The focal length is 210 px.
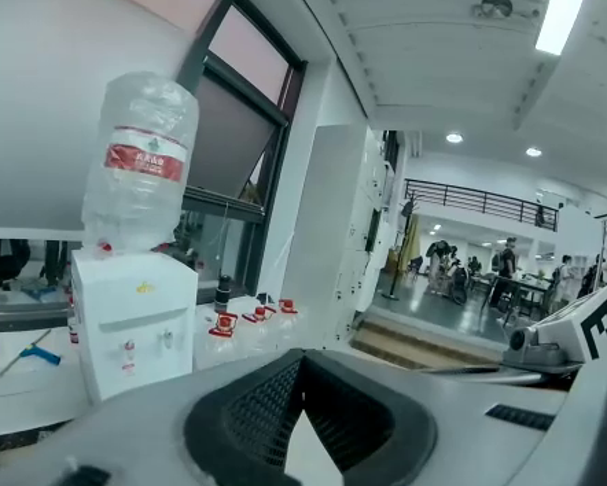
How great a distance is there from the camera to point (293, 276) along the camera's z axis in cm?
155.2

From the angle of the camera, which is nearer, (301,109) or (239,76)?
(239,76)

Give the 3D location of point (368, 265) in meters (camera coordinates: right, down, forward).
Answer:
(0.689, 0.238, 2.128)

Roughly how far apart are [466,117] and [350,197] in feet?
7.389

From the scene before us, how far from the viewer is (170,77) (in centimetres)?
84.4

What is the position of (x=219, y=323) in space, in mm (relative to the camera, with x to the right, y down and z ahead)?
(-417, 397, 940)

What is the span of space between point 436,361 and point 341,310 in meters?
1.088

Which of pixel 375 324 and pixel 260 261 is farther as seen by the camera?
pixel 375 324

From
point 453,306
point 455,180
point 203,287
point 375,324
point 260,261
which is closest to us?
point 203,287

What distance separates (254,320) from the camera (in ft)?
3.592

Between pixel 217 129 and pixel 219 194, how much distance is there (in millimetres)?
459

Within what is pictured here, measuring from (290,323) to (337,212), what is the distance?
826mm

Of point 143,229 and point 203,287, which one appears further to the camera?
point 203,287

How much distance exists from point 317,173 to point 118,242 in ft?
4.463

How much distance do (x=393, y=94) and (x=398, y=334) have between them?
9.531 feet

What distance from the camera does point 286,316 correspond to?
1311 millimetres

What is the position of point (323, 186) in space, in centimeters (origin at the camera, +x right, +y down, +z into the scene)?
(14.7, -42.1, 149.5)

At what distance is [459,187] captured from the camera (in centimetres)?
507.6

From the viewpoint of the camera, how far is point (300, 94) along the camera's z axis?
168.9 cm

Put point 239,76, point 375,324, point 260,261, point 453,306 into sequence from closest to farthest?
point 239,76 < point 260,261 < point 375,324 < point 453,306

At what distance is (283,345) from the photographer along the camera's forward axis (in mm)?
1302

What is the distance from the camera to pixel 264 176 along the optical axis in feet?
5.586

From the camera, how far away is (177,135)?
44.2 centimetres
